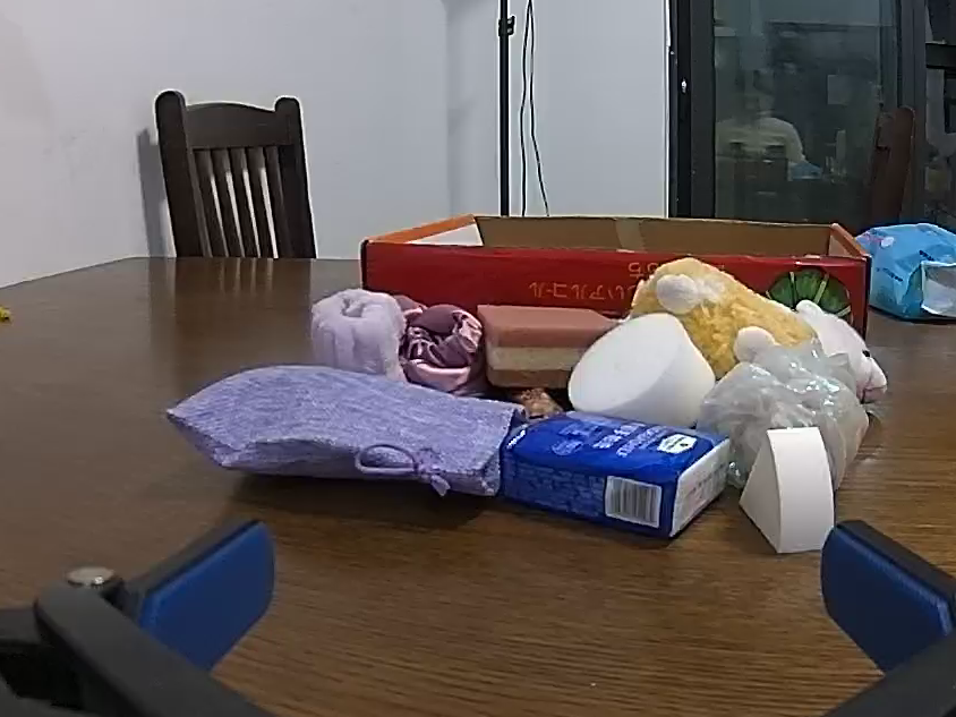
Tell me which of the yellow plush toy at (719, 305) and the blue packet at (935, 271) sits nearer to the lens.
yellow plush toy
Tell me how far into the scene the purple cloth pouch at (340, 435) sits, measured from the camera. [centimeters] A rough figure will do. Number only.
30
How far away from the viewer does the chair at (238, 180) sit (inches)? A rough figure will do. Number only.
49
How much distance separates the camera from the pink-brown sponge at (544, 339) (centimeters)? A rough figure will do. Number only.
42
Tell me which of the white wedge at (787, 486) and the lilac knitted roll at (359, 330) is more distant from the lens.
lilac knitted roll
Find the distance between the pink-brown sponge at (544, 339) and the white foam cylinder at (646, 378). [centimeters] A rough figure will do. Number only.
8
